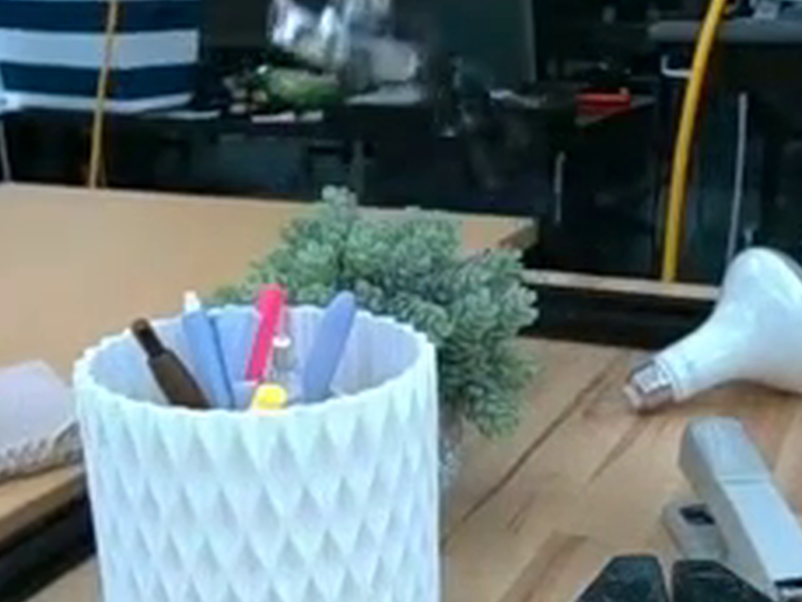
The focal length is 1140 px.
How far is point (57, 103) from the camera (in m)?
2.315
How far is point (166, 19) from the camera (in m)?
2.258
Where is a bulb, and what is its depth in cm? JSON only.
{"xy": [765, 344], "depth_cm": 67.2}
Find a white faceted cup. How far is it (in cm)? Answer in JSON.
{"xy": [264, 509], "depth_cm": 33.9}
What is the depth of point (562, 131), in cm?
218.4
